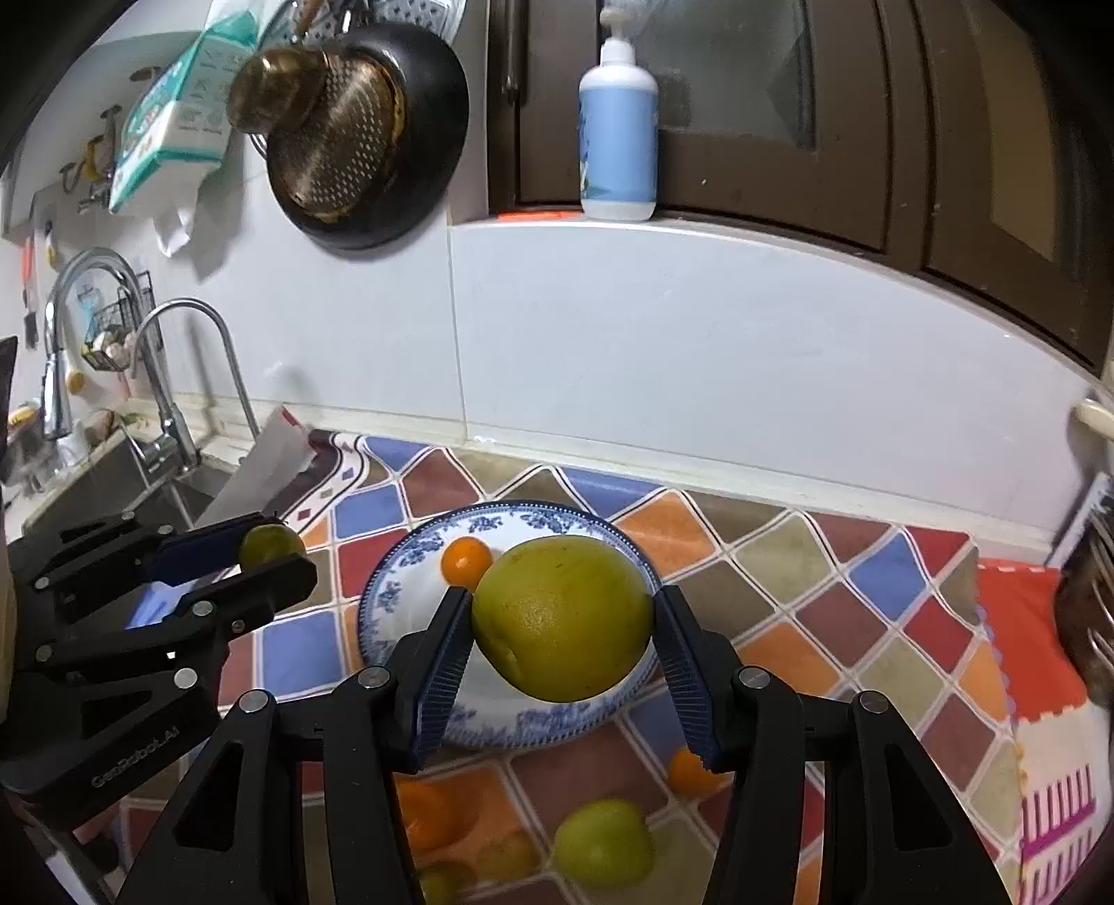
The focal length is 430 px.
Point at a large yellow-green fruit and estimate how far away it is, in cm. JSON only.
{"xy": [564, 617], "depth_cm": 10.1}
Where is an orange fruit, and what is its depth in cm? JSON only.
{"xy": [467, 560], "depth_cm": 29.4}
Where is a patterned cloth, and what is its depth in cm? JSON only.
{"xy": [800, 591], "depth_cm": 30.5}
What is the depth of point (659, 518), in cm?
35.1
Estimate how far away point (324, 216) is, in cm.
27.5
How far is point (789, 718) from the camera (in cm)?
6.1
